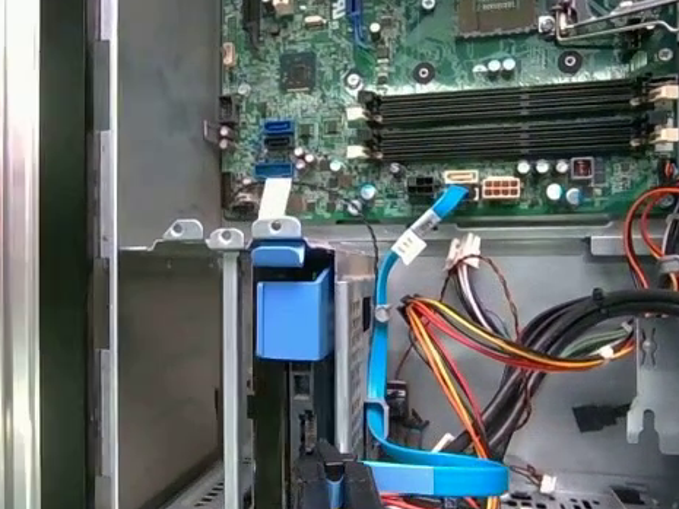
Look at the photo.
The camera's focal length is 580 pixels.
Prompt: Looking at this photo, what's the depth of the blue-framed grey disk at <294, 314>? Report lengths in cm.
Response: The camera is 19.3 centimetres from the blue-framed grey disk at <294, 314>.

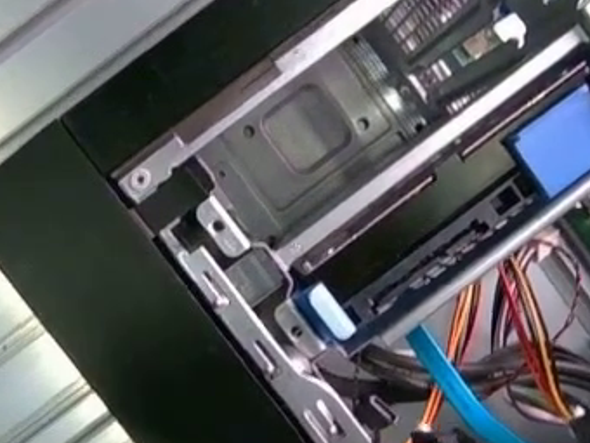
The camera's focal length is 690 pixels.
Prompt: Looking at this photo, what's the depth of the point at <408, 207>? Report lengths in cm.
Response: The camera is 19.9 centimetres from the point at <408, 207>.

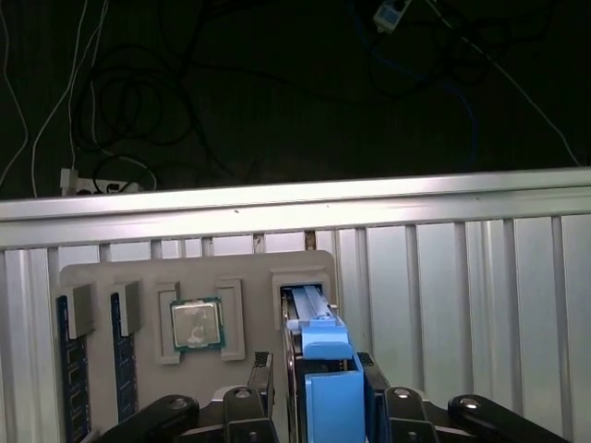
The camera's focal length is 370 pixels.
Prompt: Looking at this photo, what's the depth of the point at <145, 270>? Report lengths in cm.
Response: The camera is 27.4 centimetres from the point at <145, 270>.

